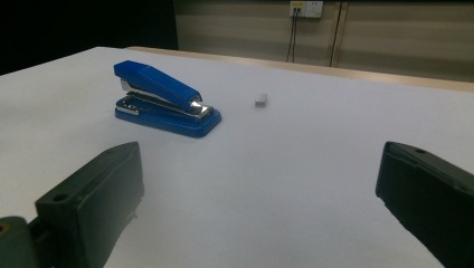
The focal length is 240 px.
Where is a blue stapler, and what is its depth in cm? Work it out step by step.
Pixel: (160, 104)
Opposite edges: (158, 127), (171, 77)
Apparent size = sqrt((171 - 158)**2 + (127 - 77)**2) = 52 px
Real size ~ 5.8 cm
Distance from the camera = focal length * real size / apparent size = 240 * 5.8 / 52 = 26.8 cm
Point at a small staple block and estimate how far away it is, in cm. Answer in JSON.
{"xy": [261, 102], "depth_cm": 30.6}
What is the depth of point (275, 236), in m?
0.16
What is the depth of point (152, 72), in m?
0.28
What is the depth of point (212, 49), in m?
1.62
